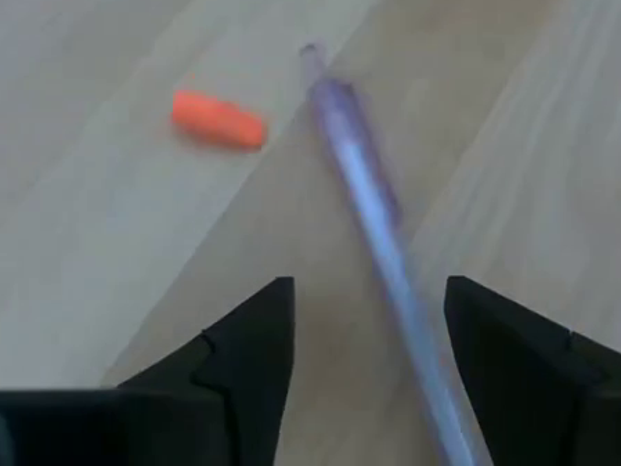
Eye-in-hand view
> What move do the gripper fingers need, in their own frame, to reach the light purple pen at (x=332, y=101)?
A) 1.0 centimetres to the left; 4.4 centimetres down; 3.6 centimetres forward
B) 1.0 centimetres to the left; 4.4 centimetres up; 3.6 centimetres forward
B) 1.0 centimetres to the left; 4.4 centimetres up; 3.6 centimetres forward
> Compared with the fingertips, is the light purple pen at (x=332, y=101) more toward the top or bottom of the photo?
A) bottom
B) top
B) top
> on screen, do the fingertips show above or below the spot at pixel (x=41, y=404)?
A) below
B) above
B) above
